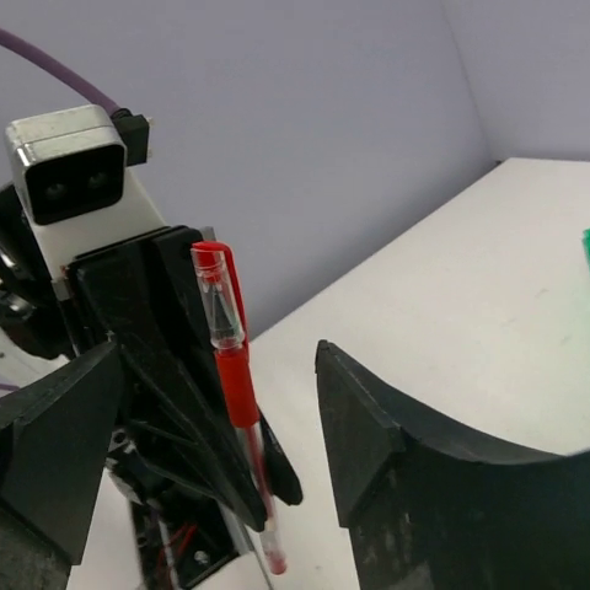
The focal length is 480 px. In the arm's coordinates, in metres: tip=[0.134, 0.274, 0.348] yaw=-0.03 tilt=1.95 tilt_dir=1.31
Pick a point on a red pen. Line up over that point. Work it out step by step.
Red pen: pixel (213, 257)
Spot straight below the gripper: (218, 356)
Offset right in the image: about 0.015 m
Offset up in the image: about 0.003 m
Image right, in the arm's axes = (cos(yaw), sin(yaw)) = (cos(-0.03), sin(-0.03)) = (1.000, -0.030)
Image up, in the arm's axes = (-sin(yaw), cos(yaw)) = (0.030, 1.000)
Move = offset right * image right + offset up * image up = 0.015 * (1.000, -0.030) + 0.003 * (0.030, 1.000) = (0.015, 0.003) m
New position = tip + move = (0.134, 0.274) + (0.015, 0.003) = (0.149, 0.277) m
Length of the move = sqrt(0.015^2 + 0.003^2) = 0.015 m
Lined up already (within 0.02 m)? 0.015 < 0.02, so yes
